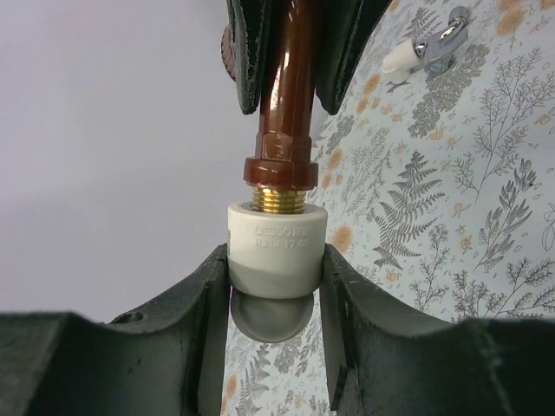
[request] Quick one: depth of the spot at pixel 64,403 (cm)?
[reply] around 3.5 centimeters
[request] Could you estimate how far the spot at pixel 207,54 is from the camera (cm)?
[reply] around 61.8 centimeters
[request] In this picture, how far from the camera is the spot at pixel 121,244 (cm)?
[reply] around 63.5 centimeters
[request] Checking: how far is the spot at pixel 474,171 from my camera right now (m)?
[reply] around 0.350 meters
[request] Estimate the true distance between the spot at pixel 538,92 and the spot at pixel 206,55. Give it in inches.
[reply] around 20.3 inches
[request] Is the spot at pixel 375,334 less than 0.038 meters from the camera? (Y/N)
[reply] N
